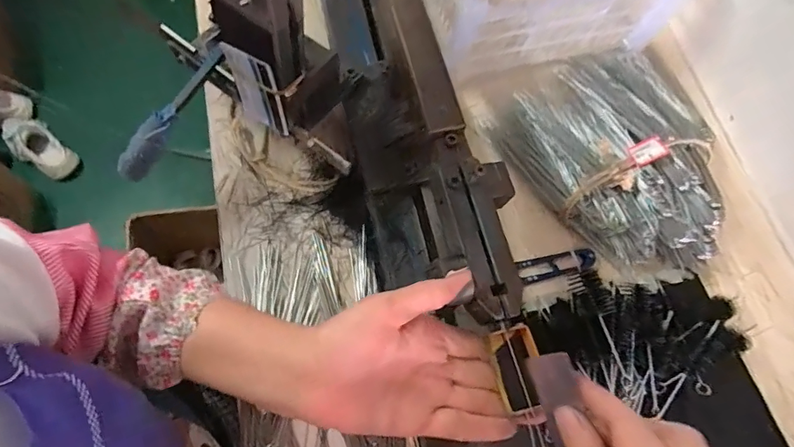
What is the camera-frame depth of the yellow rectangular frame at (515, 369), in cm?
28.9
